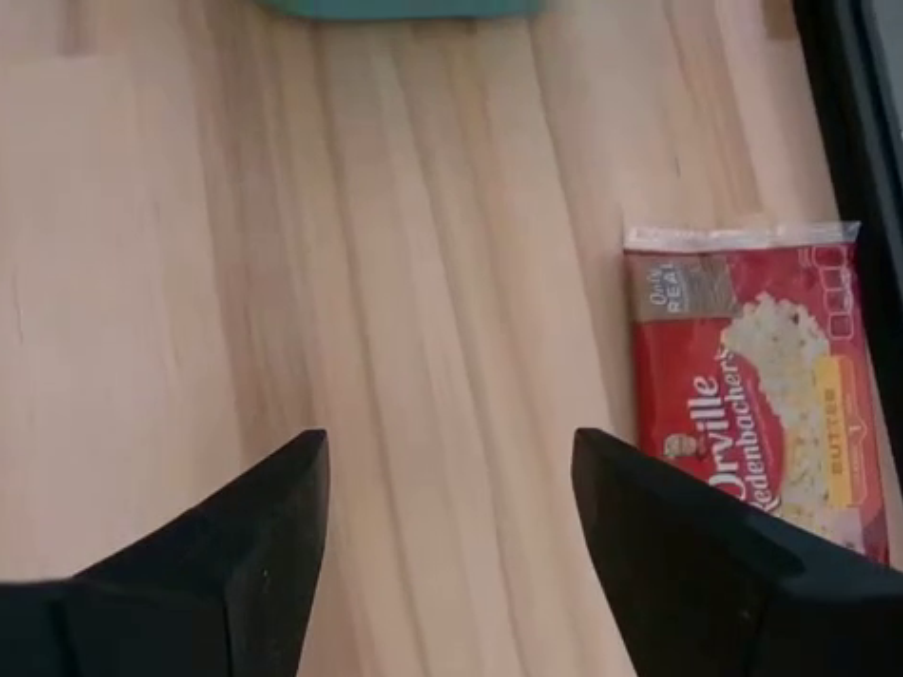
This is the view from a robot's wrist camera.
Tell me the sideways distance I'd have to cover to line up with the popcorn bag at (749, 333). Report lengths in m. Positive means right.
0.131
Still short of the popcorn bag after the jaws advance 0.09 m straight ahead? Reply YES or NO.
YES
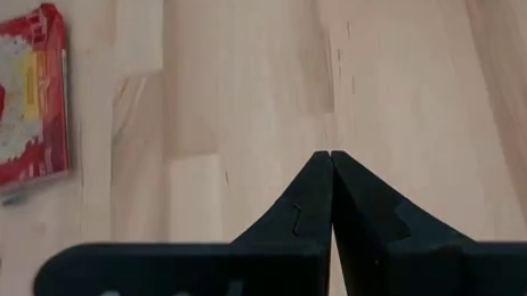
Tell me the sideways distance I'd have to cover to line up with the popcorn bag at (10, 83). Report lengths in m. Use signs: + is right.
-0.259
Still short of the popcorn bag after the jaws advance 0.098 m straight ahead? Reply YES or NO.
YES
